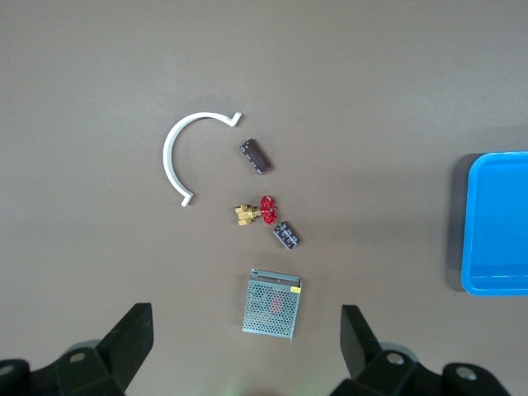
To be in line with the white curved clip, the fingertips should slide 51 millimeters left.
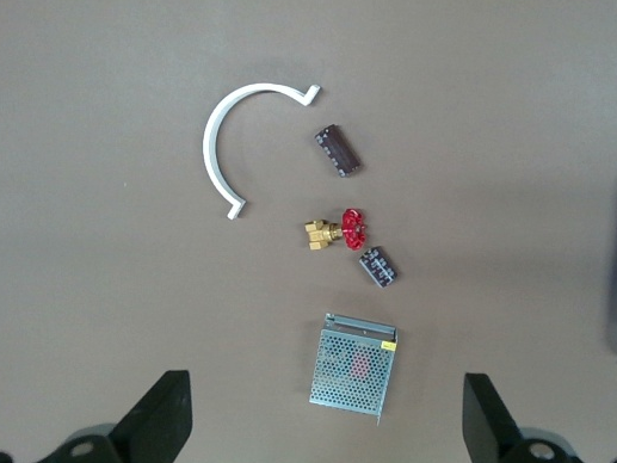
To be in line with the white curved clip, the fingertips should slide 54 millimeters left.
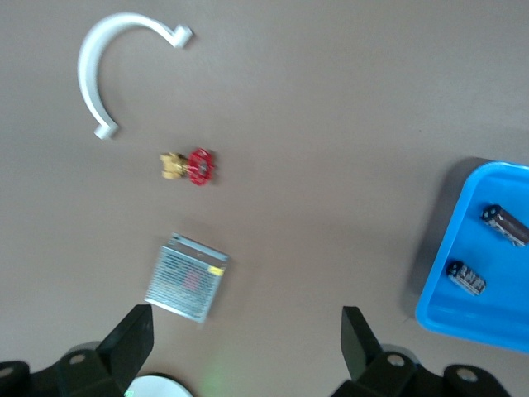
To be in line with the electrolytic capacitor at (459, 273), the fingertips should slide 280 millimeters right.
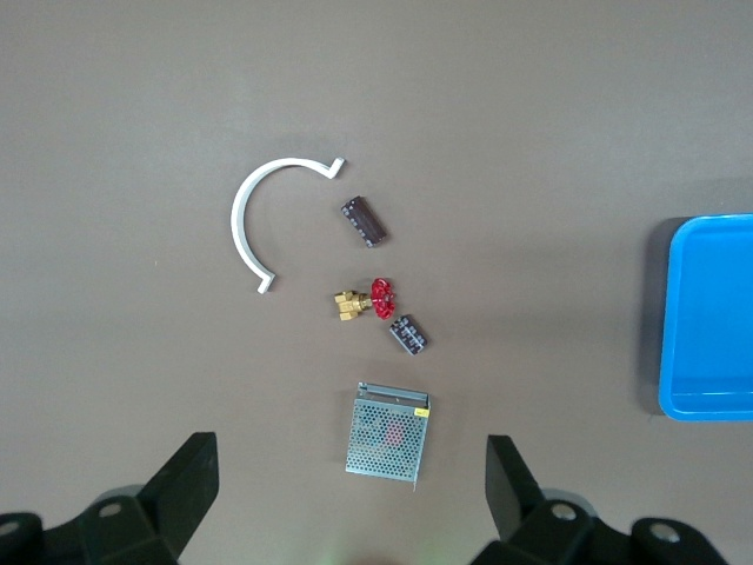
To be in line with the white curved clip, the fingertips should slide 50 millimeters left.
